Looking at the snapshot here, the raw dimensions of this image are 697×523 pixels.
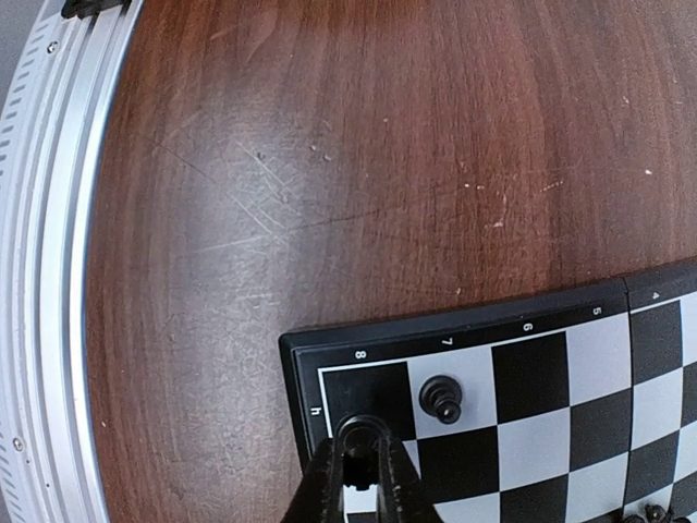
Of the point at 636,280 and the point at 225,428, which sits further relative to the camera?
the point at 225,428

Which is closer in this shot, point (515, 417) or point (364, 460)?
point (364, 460)

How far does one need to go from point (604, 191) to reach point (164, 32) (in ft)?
0.82

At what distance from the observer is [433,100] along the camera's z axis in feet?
0.50

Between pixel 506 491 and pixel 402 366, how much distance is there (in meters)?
0.07

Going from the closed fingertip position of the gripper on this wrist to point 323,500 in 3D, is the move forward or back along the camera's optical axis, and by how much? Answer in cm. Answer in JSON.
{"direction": "back", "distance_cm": 2.9}

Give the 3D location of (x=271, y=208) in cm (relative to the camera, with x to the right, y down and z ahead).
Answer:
(-3.5, -2.1, 15.5)

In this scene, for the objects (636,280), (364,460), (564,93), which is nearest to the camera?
(364,460)

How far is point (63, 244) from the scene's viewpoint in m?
0.16

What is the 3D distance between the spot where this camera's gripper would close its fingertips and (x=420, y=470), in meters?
0.05

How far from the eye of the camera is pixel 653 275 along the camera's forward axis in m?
0.12

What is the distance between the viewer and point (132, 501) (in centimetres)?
15.2

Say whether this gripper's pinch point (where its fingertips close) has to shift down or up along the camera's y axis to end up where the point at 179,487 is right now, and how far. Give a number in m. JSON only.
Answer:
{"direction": "down", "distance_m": 0.063}

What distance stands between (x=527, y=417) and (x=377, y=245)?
9.2 cm

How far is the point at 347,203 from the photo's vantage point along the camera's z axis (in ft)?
0.50

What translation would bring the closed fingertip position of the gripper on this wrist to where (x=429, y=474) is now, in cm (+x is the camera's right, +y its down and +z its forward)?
(2.8, 2.9, 3.3)

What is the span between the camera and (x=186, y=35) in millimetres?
167

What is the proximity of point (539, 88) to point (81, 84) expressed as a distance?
263 millimetres

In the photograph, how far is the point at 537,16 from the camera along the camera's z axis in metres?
0.15

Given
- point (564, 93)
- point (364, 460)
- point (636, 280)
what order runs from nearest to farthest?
point (364, 460), point (636, 280), point (564, 93)

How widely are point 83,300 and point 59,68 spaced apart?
0.16 meters

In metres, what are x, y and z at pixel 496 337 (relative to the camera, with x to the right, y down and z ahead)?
(0.052, 0.029, 0.127)

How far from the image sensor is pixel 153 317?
0.16 metres

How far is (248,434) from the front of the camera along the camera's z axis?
14.9 centimetres

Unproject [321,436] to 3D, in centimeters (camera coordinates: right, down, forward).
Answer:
(-1.2, 6.8, 13.0)

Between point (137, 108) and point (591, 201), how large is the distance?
233mm
